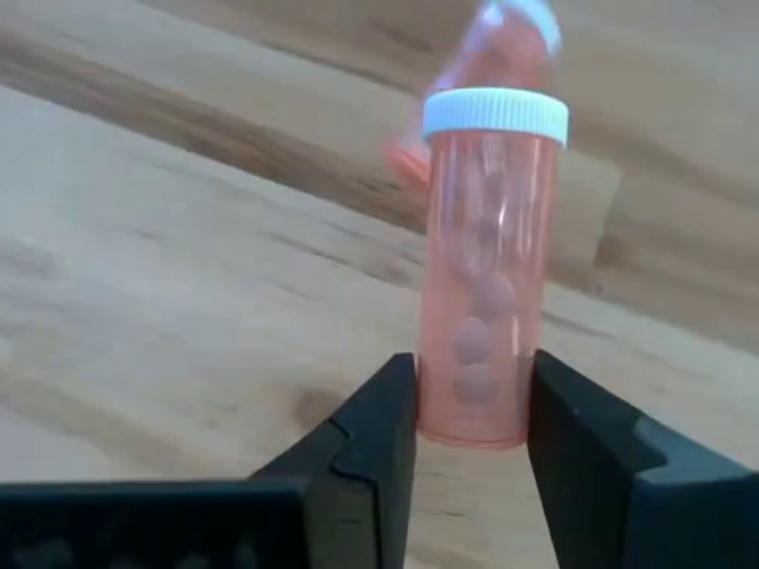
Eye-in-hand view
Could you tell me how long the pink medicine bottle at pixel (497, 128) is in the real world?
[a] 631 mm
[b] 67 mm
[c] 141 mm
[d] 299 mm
[b]
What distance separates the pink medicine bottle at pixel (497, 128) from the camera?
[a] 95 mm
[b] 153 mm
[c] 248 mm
[a]
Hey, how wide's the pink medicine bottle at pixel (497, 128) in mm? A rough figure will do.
23 mm.
